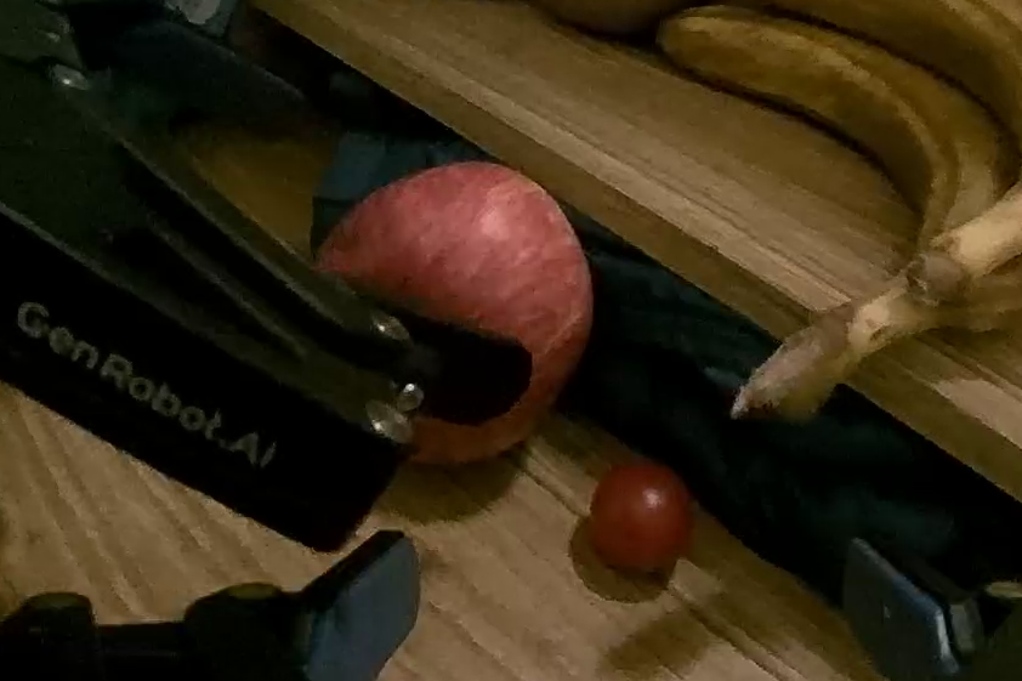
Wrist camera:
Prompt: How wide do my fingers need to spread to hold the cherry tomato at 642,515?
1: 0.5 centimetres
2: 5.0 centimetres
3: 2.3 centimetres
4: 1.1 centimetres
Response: 3

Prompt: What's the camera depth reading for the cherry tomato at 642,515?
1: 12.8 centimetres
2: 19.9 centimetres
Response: 2

